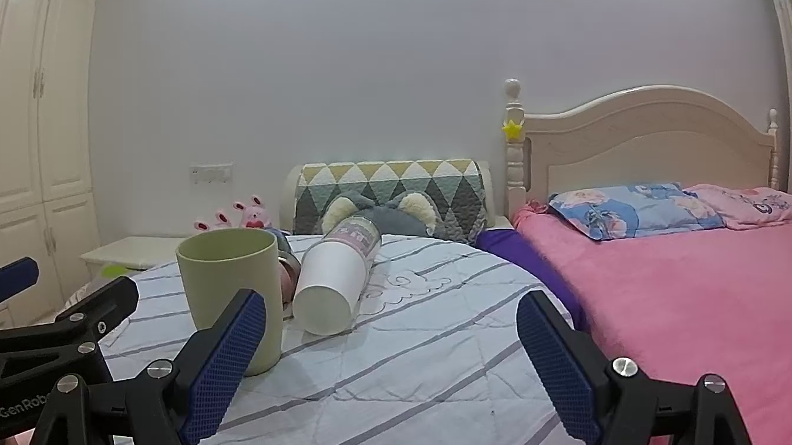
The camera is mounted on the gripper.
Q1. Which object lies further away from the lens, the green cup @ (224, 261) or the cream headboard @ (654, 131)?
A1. cream headboard

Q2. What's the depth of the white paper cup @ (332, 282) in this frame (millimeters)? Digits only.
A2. 305

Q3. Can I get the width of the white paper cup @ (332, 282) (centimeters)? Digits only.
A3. 5.7

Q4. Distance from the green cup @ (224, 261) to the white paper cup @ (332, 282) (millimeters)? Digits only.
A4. 113

